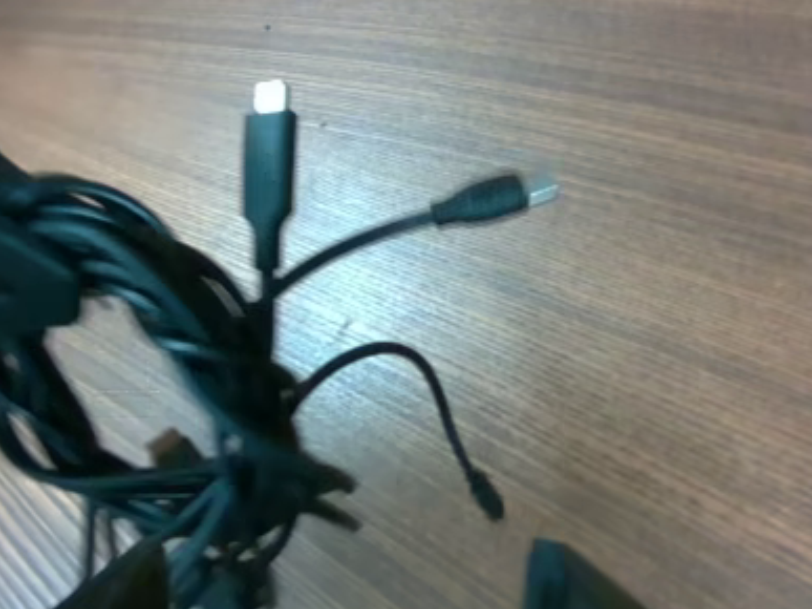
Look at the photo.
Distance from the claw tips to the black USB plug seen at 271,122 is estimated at 10 cm.
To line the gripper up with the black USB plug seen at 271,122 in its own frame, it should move 2 cm left and 5 cm up.
